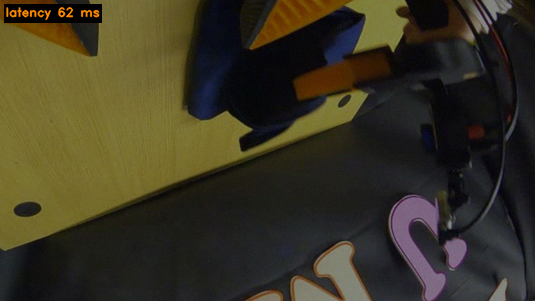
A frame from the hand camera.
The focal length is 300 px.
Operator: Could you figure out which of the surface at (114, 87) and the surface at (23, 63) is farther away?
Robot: the surface at (114, 87)
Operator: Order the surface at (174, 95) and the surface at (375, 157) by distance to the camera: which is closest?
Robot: the surface at (174, 95)
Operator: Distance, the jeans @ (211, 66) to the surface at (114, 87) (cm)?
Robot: 14.3 cm
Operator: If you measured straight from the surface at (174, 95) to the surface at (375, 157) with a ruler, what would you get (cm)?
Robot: 62.2 cm
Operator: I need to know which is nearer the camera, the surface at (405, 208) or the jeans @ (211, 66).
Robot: the jeans @ (211, 66)
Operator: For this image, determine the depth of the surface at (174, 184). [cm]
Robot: 65.1 cm
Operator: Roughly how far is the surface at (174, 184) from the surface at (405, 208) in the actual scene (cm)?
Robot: 62.3 cm
